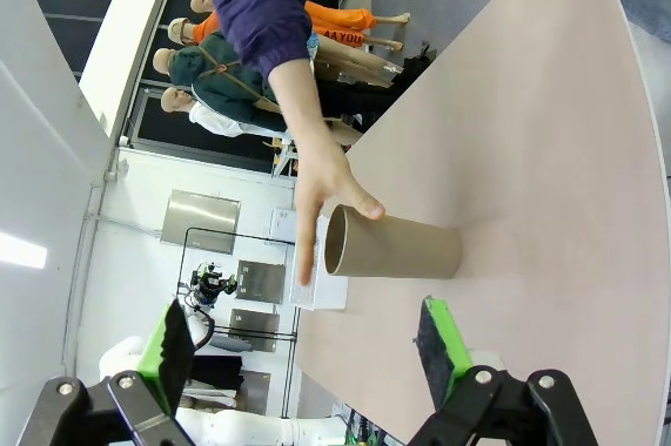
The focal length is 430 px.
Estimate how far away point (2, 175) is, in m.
2.112
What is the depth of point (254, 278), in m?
4.392
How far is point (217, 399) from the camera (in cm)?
380.0
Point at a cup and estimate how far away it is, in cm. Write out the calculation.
Pixel: (390, 247)
Endpoints: (388, 276), (398, 218)
Size in pixels = sqrt((398 - 388)^2 + (276 - 218)^2) = 59 px
Physical size: about 6.7 cm
Distance from the camera = focal length * physical size / size in pixels = 430 * 6.7 / 59 = 48.8 cm
